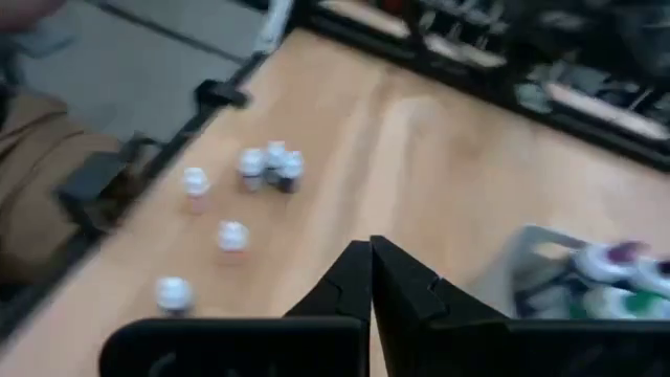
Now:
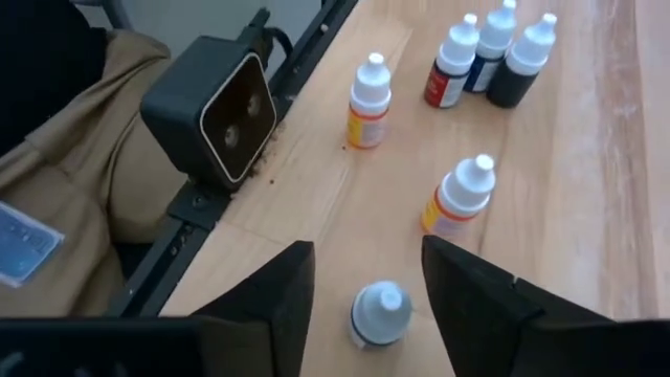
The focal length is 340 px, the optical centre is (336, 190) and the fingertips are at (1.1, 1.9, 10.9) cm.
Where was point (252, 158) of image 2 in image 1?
[117, 217]
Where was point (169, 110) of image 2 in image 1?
[78, 193]
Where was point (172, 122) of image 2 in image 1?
[78, 199]
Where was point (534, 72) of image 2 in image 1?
[293, 178]
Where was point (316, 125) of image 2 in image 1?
[167, 199]
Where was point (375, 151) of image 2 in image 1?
[201, 216]
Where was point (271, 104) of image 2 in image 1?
[138, 185]
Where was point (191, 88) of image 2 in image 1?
[89, 182]
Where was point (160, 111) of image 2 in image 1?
[72, 194]
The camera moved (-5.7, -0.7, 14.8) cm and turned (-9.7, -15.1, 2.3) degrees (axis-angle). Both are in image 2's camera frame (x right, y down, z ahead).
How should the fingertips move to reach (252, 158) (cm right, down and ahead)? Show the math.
Match in image 1: (117, 217)
Lens distortion: small, but the shift is too small to rely on once the turn is undone
Depth by eye: about 15.6 cm
Right of the camera = (x - centre x) * depth / focal length = (252 - 336) * 15.6 / 340 = -3.9 cm
Down from the camera = (y - centre y) * depth / focal length = (158 - 190) * 15.6 / 340 = -1.5 cm
Offset = (right, down, depth) - fingertips = (-3.9, -1.5, 15.6) - (1.1, 1.9, 10.9) = (-5.0, -3.4, 4.7) cm
Between the fingers? no
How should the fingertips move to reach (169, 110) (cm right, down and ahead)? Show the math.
Match in image 1: (78, 193)
Lens distortion: small
Without the rotation = (78, 193) rotated by (9.7, 15.1, -2.3) degrees = (196, 146)
Shift in y = 146 - 110 = 36 px
Pixels from centre = 146 - 190 = -44 px
Depth = (focal length * move down - pixels from centre * move ahead) / shift = (340 * (-0.7) - (-44) * 14.8) / 36 = (-238 - (-651.2)) / 36 = 413.2 / 36 = 11.5 cm
Right of the camera = (x - centre x) * depth / focal length = (169 - 336) * 11.5 / 340 = -5.6 cm
Down from the camera = (y - centre y) * depth / focal length = (110 - 190) * 11.5 / 340 = -2.7 cm
Offset = (right, down, depth) - fingertips = (-5.6, -2.7, 11.5) - (1.1, 1.9, 10.9) = (-6.7, -4.6, 0.6) cm
Between the fingers? no
